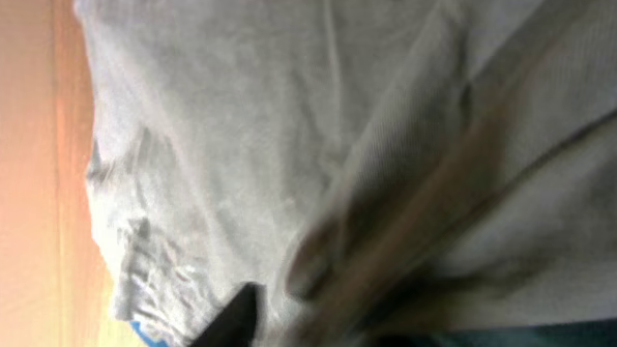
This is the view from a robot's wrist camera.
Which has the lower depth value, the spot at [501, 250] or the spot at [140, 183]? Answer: spot at [501, 250]
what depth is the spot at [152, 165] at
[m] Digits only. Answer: 0.193
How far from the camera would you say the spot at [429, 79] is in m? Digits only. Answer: 0.095
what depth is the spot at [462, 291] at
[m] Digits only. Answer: 0.092
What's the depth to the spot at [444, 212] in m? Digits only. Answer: 0.095
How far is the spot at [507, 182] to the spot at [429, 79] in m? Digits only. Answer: 0.035
